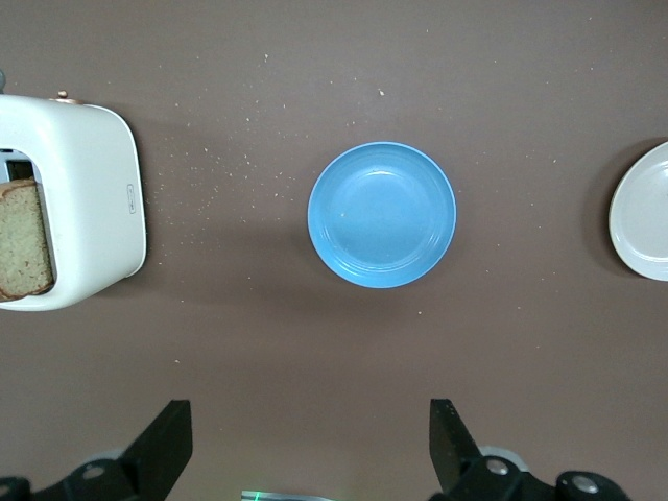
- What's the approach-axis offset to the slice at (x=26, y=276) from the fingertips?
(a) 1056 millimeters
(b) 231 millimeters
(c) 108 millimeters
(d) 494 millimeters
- (b)
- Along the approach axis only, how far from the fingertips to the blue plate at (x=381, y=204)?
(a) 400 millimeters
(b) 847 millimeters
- (a)
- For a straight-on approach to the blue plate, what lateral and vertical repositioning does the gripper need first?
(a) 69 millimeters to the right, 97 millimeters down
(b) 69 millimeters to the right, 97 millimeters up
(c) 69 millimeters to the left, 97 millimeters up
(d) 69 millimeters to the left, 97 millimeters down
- (b)
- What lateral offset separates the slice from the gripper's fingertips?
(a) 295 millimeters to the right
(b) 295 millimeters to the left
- (b)
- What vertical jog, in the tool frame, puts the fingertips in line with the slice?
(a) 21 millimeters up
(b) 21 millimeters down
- (a)
